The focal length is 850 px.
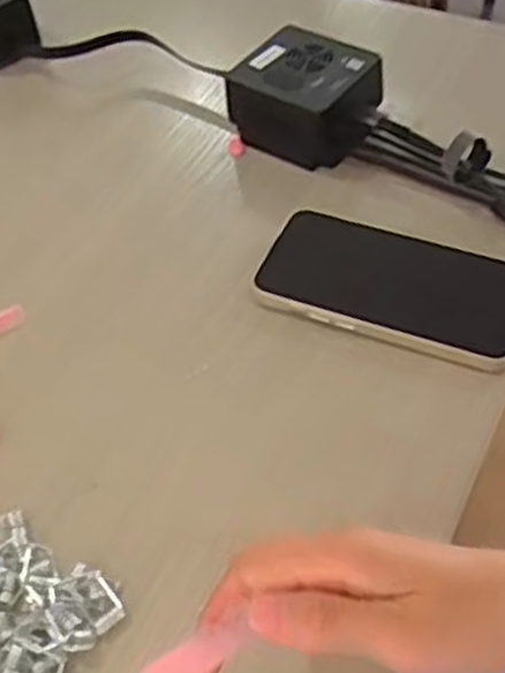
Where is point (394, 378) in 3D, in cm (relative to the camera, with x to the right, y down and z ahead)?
(7.4, 2.2, 43.7)

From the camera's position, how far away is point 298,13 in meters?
0.707

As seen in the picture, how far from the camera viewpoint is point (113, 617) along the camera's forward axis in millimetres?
361

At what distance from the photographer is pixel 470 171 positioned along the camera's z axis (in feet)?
1.610

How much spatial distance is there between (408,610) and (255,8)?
0.578 meters

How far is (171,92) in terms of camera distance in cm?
59.3

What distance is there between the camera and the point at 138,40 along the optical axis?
1.966 feet

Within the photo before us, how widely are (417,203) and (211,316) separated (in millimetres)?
149

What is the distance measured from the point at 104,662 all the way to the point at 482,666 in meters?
0.159

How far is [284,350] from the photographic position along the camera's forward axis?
0.448 meters

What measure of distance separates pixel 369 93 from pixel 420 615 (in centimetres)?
35.0

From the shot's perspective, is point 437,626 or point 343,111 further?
point 343,111

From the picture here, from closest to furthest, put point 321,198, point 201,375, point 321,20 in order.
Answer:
point 201,375, point 321,198, point 321,20

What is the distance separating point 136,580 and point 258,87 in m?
0.299

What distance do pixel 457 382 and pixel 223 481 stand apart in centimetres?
12.8

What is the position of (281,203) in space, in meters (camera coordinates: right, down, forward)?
(0.018, -0.080, 0.508)

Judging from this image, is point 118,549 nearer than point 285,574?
No

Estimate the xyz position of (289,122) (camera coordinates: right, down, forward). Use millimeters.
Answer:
(23, -131, 518)

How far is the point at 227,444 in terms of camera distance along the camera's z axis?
0.421 meters

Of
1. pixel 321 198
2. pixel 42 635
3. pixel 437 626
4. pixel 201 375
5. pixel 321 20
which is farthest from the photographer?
pixel 321 20

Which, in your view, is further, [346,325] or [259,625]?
[346,325]

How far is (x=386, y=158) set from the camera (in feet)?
1.723

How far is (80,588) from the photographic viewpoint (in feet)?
1.213
